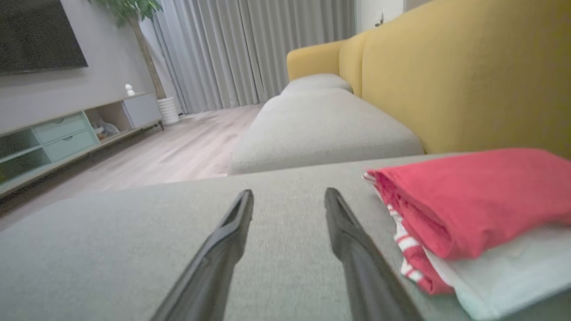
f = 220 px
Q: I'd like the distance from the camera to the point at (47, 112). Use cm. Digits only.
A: 184.9
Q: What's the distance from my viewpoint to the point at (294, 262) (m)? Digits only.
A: 0.216
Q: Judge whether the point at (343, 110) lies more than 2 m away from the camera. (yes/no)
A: no
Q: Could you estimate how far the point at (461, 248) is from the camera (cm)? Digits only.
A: 15.7
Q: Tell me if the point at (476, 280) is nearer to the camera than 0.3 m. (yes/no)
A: yes
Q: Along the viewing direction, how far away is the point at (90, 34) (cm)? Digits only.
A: 227.7
